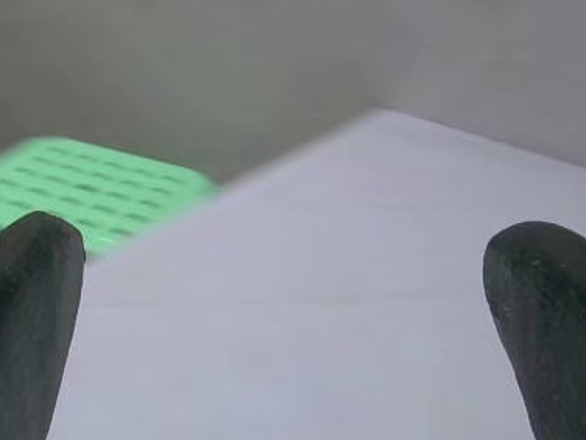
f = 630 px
Question: What's the distance to the point at (x=128, y=85) from the camera position in inches? No need to be exact. Digits only.
Answer: 35

Question: From the camera's point of view, is the point at (x=22, y=345) more than 4 inches away?
Answer: No

Question: Check: the point at (x=234, y=78) nearer than 10 inches to camera?
Answer: No

